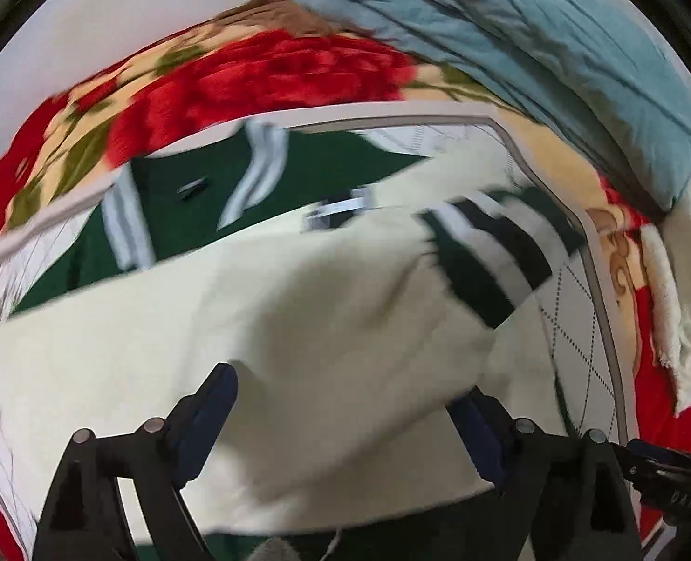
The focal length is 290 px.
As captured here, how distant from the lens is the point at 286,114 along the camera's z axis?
0.889 ft

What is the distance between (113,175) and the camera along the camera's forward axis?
256 millimetres

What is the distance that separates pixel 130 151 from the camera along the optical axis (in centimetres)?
28.1

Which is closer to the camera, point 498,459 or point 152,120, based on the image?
point 498,459

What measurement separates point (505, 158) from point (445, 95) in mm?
183

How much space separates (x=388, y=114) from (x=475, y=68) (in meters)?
0.240

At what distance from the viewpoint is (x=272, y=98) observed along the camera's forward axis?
30.3 cm

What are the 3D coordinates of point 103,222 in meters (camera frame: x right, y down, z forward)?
(-0.217, -0.054, 0.184)

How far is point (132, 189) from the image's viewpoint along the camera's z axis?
0.629ft

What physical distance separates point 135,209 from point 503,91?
1.711ft

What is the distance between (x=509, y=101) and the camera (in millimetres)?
335

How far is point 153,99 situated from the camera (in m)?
0.293

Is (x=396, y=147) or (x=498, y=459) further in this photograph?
(x=396, y=147)

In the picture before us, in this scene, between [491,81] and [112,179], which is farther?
[491,81]

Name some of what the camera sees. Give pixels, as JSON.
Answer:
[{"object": "blue quilt", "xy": [522, 55]}, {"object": "green-and-white striped cuff", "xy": [489, 260]}, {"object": "dark green jacket", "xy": [186, 190]}, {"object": "white quilted mat", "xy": [578, 325]}]

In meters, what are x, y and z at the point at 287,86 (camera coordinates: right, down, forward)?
(-0.074, -0.255, 0.305)

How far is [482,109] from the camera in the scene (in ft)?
0.977

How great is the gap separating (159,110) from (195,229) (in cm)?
28.2
